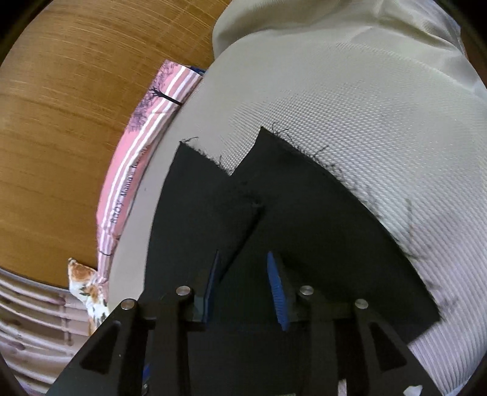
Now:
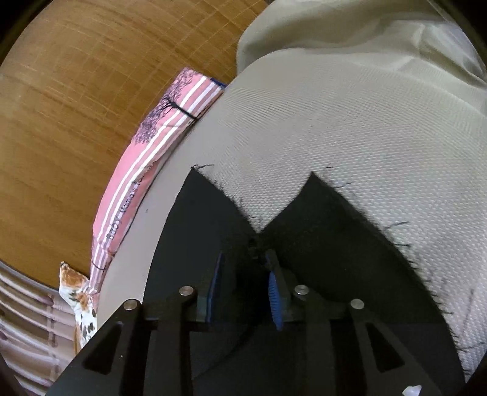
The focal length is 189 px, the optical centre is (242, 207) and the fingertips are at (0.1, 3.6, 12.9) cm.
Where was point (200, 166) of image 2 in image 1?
[187, 139]
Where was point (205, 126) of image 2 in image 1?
[189, 108]
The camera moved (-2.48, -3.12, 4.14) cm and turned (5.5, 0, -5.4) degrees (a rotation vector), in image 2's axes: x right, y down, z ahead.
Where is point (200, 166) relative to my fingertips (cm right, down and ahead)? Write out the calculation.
Match in image 1: (187, 139)
Lens distortion: too large to triangulate
Depth by eye ≈ 25.9 cm
Right of the camera ≈ -6.0 cm
Down from the camera ≈ -5.8 cm
From the fingertips = (right, down, depth) - fingertips = (-6.0, -5.8, 25.9) - (0.1, 3.6, 12.9) = (-6.1, -9.4, 13.0) cm
Is that point where the fingertips would close? no
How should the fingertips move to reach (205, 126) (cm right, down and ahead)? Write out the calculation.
Match in image 1: (189, 108)
Lens distortion: too large to triangulate
Depth by eye ≈ 30.7 cm
Right of the camera ≈ -6.6 cm
Down from the camera ≈ -14.3 cm
From the fingertips = (right, down, depth) - fingertips = (-6.6, -14.3, 30.7) - (0.1, 3.6, 12.9) = (-6.7, -17.9, 17.8) cm
Is that point where the fingertips would close? no
